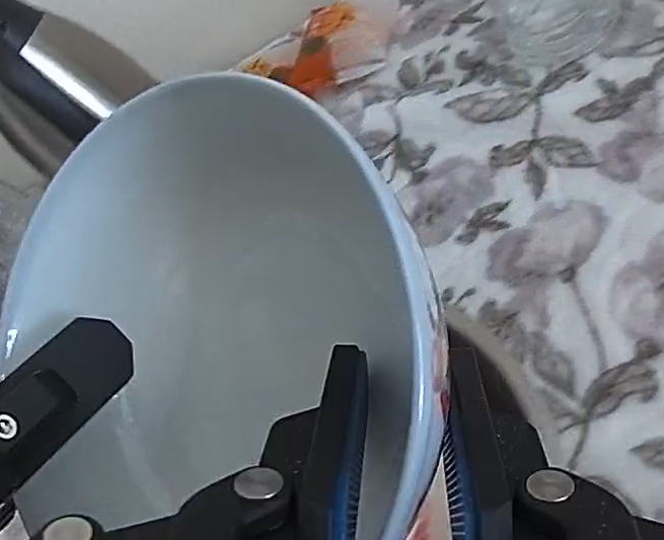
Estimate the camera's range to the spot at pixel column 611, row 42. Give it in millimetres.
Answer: ~340 millimetres
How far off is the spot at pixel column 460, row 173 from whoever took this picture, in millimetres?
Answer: ~373 millimetres
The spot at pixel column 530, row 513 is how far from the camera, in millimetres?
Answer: ~74 millimetres
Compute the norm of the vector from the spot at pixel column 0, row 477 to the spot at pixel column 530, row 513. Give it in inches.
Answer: ~3.7 inches
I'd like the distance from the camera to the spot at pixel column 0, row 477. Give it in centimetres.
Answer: ~10.5 centimetres
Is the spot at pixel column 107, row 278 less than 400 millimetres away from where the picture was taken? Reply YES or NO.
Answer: YES
